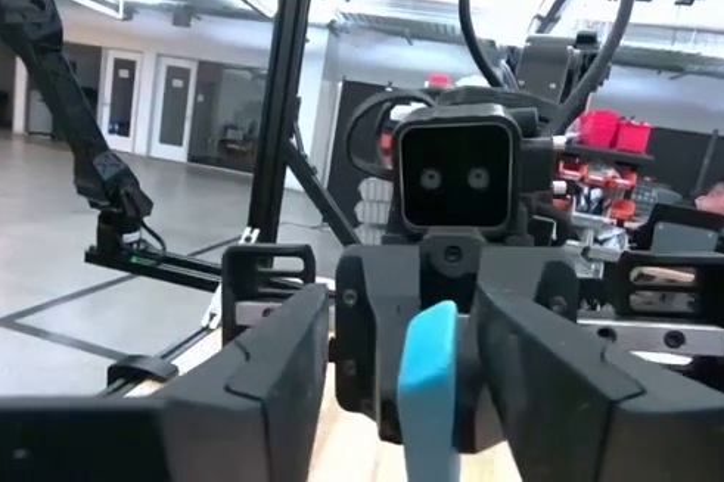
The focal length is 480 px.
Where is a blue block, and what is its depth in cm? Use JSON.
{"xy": [429, 355], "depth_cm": 9.4}
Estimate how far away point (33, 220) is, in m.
3.670
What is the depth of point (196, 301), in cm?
267.4
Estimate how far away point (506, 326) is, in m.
0.087
